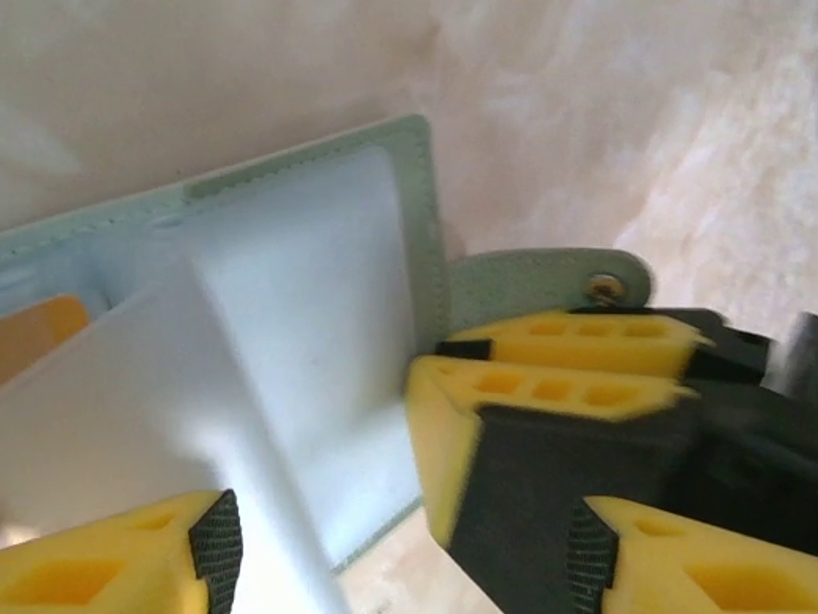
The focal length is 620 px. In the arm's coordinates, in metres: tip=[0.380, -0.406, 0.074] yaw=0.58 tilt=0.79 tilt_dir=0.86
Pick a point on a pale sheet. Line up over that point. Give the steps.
Pale sheet: pixel (144, 404)
Spot straight below the gripper: (244, 420)
Offset right in the image ≈ -0.019 m
Offset up in the image ≈ 0.010 m
Image right, in the arm's axes = (cos(yaw), sin(yaw)) = (cos(0.58), sin(0.58)) = (0.836, 0.548)
Image up, in the arm's axes = (-sin(yaw), cos(yaw)) = (-0.548, 0.836)
Move = offset right × image right + offset up × image up = -0.019 × (0.836, 0.548) + 0.010 × (-0.548, 0.836) = (-0.021, -0.002) m
Target = tip + move = (0.380, -0.406) + (-0.021, -0.002) = (0.359, -0.408) m
Length of the move = √((-0.021)² + (-0.002)²) = 0.021 m
Lined up before moving (within 0.02 m)? 0.021 ≥ 0.02, so no
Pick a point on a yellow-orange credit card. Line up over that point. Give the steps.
Yellow-orange credit card: pixel (0, 348)
Spot straight below the gripper: (244, 420)
Offset right in the image ≈ -0.040 m
Offset up in the image ≈ 0.025 m
Image right, in the arm's axes = (cos(yaw), sin(yaw)) = (cos(0.58), sin(0.58)) = (0.836, 0.548)
Image up, in the arm's axes = (-sin(yaw), cos(yaw)) = (-0.548, 0.836)
Move = offset right × image right + offset up × image up = -0.040 × (0.836, 0.548) + 0.025 × (-0.548, 0.836) = (-0.047, -0.001) m
Target = tip + move = (0.380, -0.406) + (-0.047, -0.001) = (0.333, -0.407) m
Length of the move = √((-0.047)² + (-0.001)²) = 0.047 m
Lined up before moving (within 0.02 m)? 0.047 ≥ 0.02, so no
